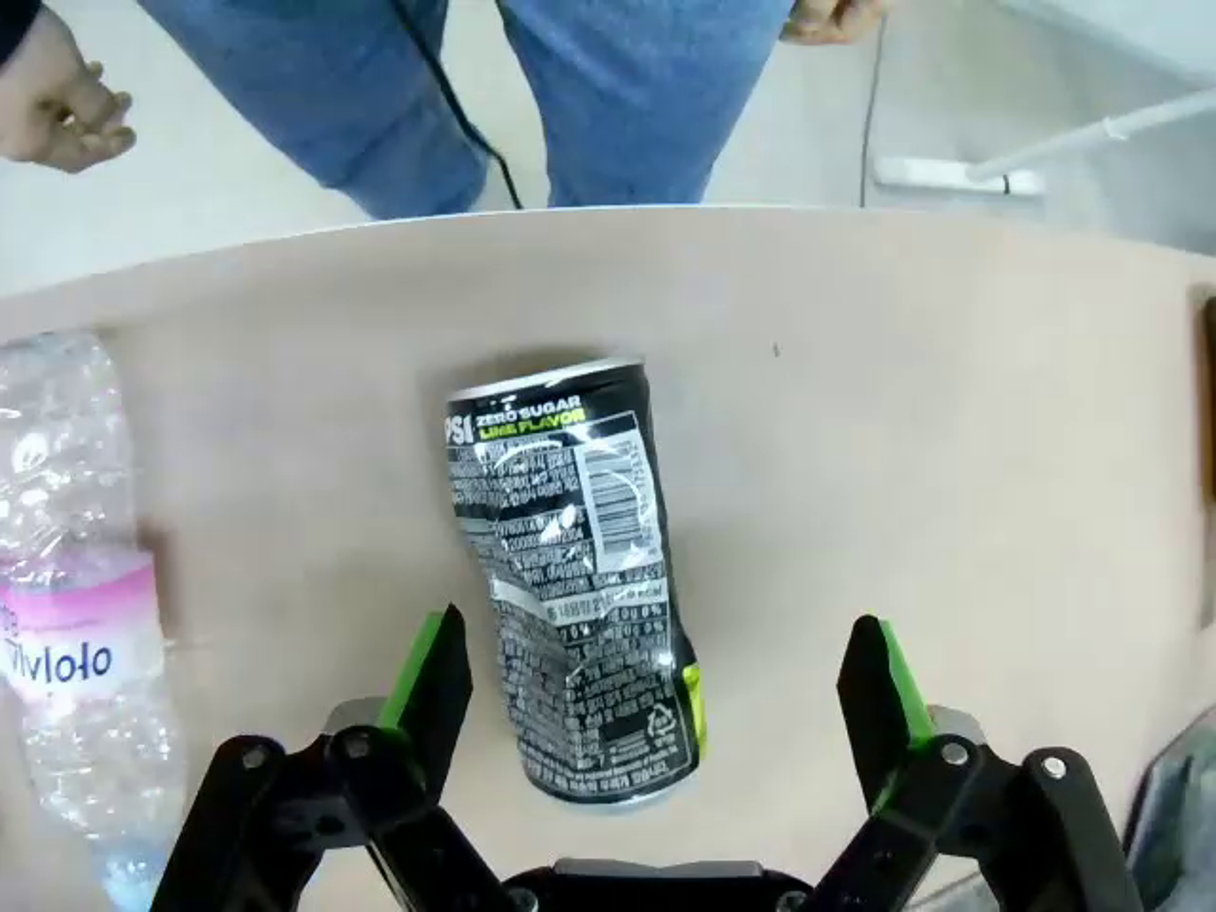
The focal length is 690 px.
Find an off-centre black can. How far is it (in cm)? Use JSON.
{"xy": [565, 569], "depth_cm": 15.6}
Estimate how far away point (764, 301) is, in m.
0.209
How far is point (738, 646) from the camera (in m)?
0.218
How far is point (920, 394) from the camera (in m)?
0.224
